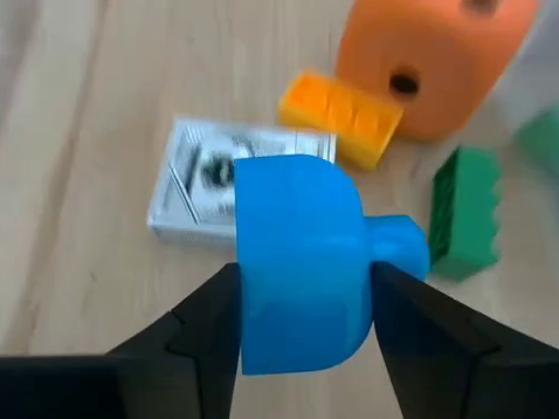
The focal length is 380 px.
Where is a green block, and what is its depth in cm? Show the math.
Position in the image: (466, 194)
Edges: (463, 279), (465, 148)
Size in pixels = √((465 - 463)² + (279 - 148)²) = 131 px
Real size ≈ 6.7 cm
Distance = focal length · real size / size in pixels = 380 · 6.7 / 131 = 19.4 cm
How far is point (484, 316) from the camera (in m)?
0.070
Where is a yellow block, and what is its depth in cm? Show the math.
Position in the image: (325, 105)
Edges: (288, 90), (389, 140)
Size in pixels = √((389 - 288)² + (140 - 90)²) = 113 px
Real size ≈ 6.3 cm
Distance = focal length · real size / size in pixels = 380 · 6.3 / 113 = 21.2 cm
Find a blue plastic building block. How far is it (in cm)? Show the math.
Position in the image: (309, 241)
Edges: (328, 162), (338, 363)
Size in pixels = √((338 - 328)² + (363 - 162)²) = 201 px
Real size ≈ 5.7 cm
Distance = focal length · real size / size in pixels = 380 · 5.7 / 201 = 10.8 cm
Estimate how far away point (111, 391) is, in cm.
3.5
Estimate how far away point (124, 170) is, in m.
0.216
